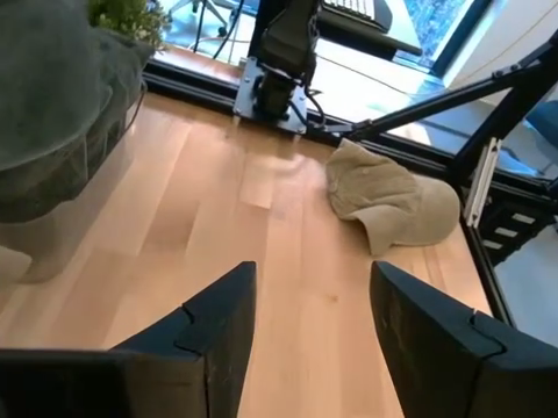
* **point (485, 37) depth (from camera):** 111.3 in
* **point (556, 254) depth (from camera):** 82.7 in
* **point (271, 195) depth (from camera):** 21.1 in
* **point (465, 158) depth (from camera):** 26.6 in
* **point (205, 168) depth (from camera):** 20.8 in
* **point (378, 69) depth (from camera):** 39.4 in
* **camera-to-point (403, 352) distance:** 3.1 in
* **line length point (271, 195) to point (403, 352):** 18.1 in
